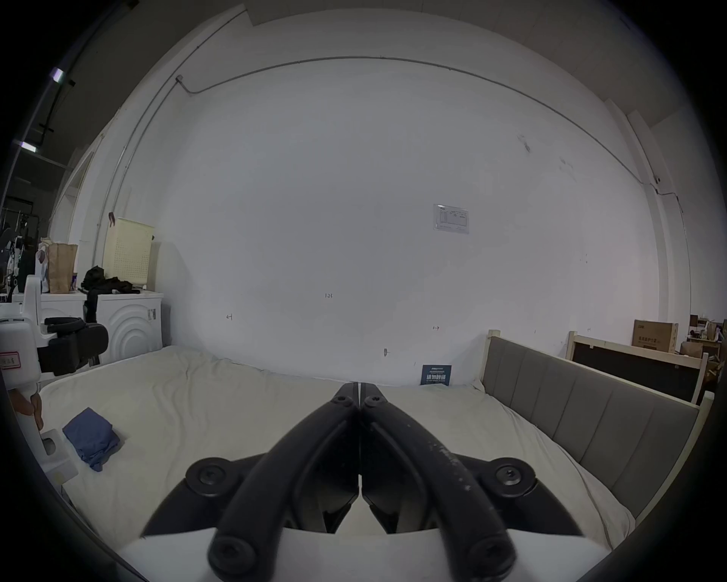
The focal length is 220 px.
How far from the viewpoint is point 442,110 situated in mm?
1152

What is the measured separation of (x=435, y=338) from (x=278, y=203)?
3.994 ft

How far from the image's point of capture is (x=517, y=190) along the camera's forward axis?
3.725 feet

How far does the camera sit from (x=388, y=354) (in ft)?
3.757

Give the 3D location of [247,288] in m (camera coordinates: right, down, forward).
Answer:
(-0.704, -0.019, 1.176)

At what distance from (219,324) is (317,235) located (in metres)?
0.851

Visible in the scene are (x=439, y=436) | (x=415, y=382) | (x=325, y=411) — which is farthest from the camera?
(x=415, y=382)

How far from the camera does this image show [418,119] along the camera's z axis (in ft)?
3.797

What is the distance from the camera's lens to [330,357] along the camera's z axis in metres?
1.150

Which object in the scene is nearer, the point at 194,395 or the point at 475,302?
the point at 194,395

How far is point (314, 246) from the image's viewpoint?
116.9 cm

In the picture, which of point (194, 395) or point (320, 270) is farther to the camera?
point (320, 270)

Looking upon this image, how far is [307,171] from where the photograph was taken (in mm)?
1176

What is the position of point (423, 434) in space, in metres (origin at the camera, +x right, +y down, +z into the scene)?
(0.021, 0.050, 0.062)

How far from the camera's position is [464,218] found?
114.9 centimetres

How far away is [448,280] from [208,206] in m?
1.679

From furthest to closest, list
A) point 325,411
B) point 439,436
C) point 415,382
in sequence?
1. point 415,382
2. point 439,436
3. point 325,411

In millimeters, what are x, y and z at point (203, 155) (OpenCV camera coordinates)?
(-1313, -1114, 1203)

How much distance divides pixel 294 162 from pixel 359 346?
121.3cm

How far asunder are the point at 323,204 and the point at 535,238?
1.405m

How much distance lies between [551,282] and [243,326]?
6.769 feet

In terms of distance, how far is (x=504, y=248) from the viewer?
1138mm
